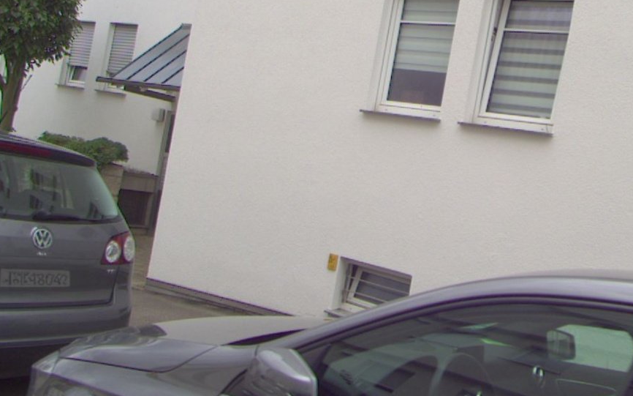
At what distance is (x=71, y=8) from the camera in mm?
12322

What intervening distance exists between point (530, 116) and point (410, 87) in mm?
1609

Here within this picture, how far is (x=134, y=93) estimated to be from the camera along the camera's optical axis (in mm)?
12224

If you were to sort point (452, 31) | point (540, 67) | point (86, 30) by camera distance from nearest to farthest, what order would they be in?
point (540, 67) → point (452, 31) → point (86, 30)

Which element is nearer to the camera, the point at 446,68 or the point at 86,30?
the point at 446,68

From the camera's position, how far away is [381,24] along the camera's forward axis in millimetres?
6902

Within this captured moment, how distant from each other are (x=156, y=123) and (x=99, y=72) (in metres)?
2.03

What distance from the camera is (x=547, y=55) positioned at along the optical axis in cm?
603

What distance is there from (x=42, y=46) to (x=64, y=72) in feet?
9.40

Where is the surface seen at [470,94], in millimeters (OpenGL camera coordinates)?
(1351, 880, -6187)

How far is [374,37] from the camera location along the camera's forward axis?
695 cm

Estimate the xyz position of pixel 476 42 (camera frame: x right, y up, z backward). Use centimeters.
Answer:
(140, 131, -617)

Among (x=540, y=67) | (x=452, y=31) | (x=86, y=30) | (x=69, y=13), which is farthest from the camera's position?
(x=86, y=30)

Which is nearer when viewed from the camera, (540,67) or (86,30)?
(540,67)

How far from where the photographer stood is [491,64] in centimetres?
631

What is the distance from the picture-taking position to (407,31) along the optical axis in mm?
6908

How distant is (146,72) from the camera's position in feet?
39.2

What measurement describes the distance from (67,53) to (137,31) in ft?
6.45

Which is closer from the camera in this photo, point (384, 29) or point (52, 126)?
point (384, 29)

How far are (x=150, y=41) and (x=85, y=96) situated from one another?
6.53ft

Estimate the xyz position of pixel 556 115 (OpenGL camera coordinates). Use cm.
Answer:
(201, 67, -579)

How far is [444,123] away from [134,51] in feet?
28.9

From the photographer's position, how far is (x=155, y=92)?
13183mm
